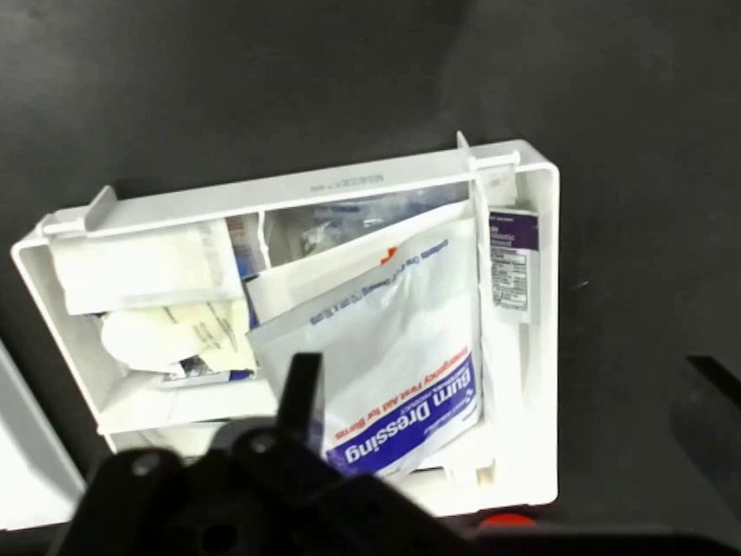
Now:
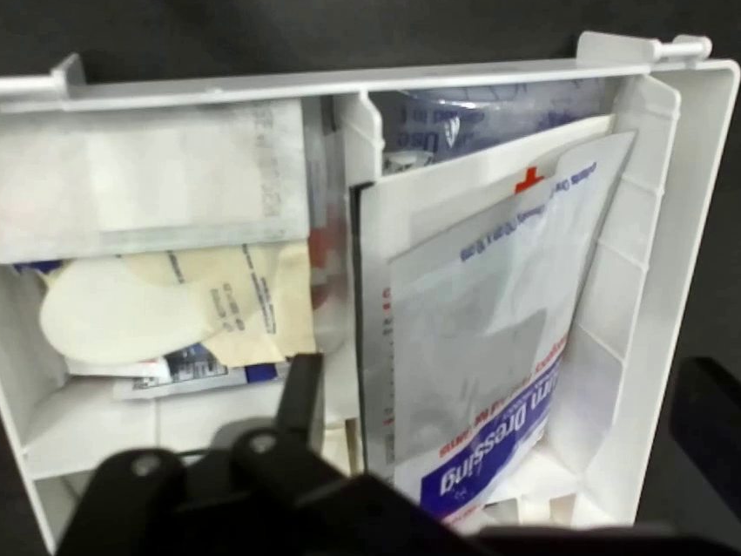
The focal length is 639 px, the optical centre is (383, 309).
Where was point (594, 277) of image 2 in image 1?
[479, 311]
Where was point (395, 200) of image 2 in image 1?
[276, 283]
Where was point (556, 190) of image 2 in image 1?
[407, 264]
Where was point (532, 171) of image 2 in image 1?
[392, 250]
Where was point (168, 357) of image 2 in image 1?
[181, 362]
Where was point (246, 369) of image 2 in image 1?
[230, 372]
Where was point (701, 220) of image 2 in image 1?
[551, 273]
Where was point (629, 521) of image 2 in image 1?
[549, 490]
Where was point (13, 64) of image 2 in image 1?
[77, 191]
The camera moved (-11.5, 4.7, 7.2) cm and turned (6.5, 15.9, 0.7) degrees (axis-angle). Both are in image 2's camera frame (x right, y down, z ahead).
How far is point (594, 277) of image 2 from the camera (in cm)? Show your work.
Same point in image 1: (479, 311)
Lens distortion: small
Corrected for the turn = (479, 311) rotated by (-6.5, -15.9, -0.7) degrees = (301, 384)
Parallax in x = 301 - 594 = -293 px
Pixels from centre = 301 - 383 = -82 px
Depth = (focal length × move right - pixels from centre × move ahead) / parallax = (639 × (-11.5) - (-82) × 7.2) / (-293) = (-7348.5 - (-590.4)) / (-293) = -6758.1 / (-293) = 23.1 cm
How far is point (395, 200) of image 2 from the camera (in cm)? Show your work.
Same point in image 1: (276, 283)
Lens distortion: small
Corrected for the turn = (276, 283) rotated by (-6.5, -15.9, -0.7) degrees = (79, 360)
Parallax in x = 79 - 395 = -316 px
Pixels from centre = 79 - 383 = -304 px
Depth = (focal length × move right - pixels from centre × move ahead) / parallax = (639 × (-11.5) - (-304) × 7.2) / (-316) = (-7348.5 - (-2188.8)) / (-316) = -5159.7 / (-316) = 16.3 cm
